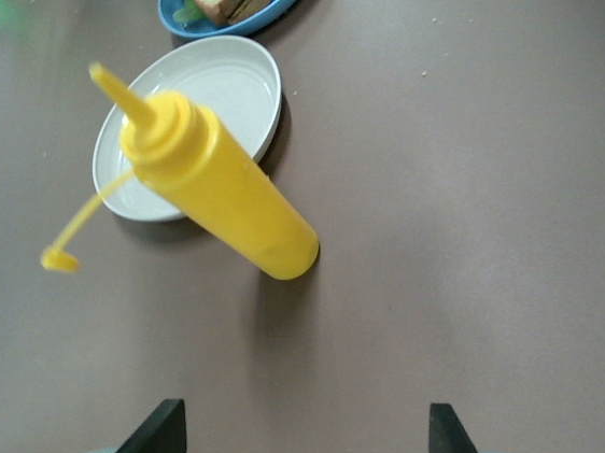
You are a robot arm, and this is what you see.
offset from gripper axis to the bottle @ column 183, row 155 (millimetres; use signs: + is left and up) = (55, 102)
alignment offset from the gripper axis to the blue plate @ column 198, row 29 (millimetres; use signs: + is left and up) = (132, 267)
end effector to the bottle @ column 183, row 155 axial (millimetres) = 26
tool tip to the blue plate @ column 198, row 29 along axis (millimetres) = 301
